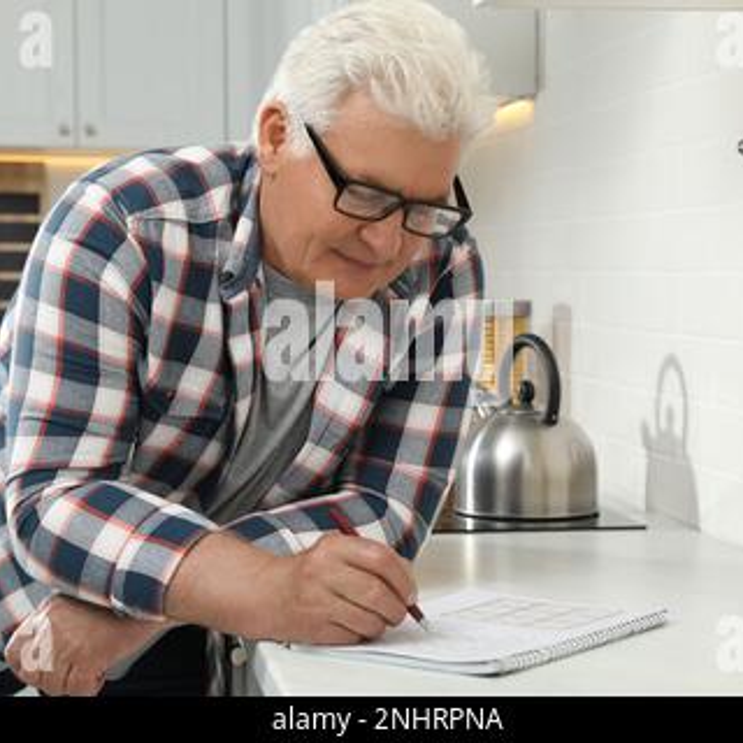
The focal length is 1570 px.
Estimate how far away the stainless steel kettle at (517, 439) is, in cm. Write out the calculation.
Edges: (525, 332), (525, 523)
Real size ≈ 24.9 cm
Size in the image = 523 - 332 = 191 px
Distance = focal length × real size / size in the image = 1570 × 24.9 / 191 = 204.7 cm
